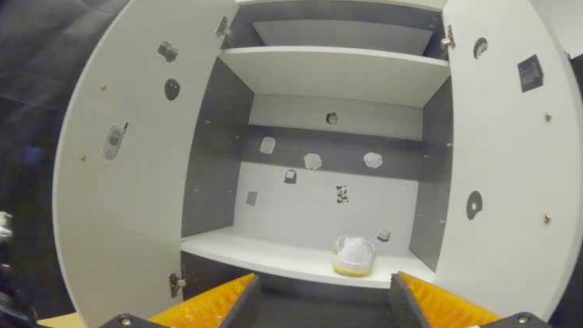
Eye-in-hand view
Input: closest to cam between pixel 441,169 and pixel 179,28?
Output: pixel 179,28
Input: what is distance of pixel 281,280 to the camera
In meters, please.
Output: 0.643
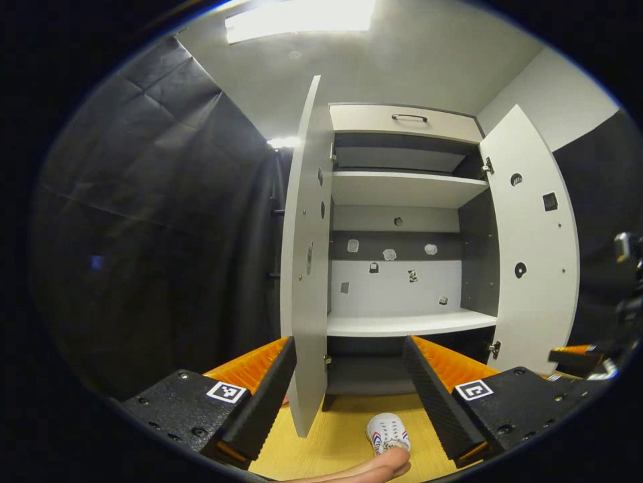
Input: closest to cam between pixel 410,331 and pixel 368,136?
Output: pixel 410,331
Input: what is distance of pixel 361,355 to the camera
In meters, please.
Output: 0.650
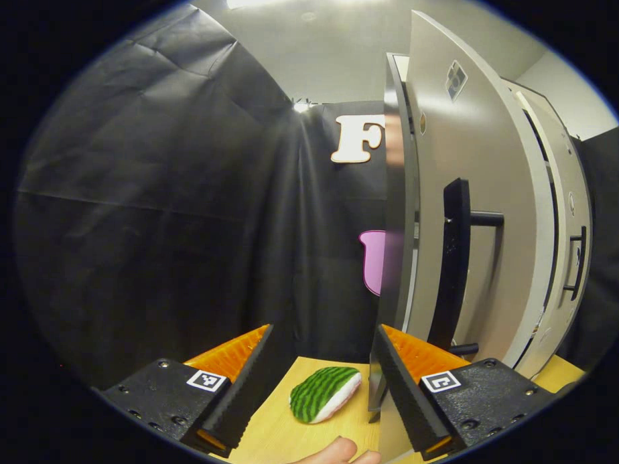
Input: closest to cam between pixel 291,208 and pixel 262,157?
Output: pixel 262,157
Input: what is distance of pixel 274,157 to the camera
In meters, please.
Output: 0.796
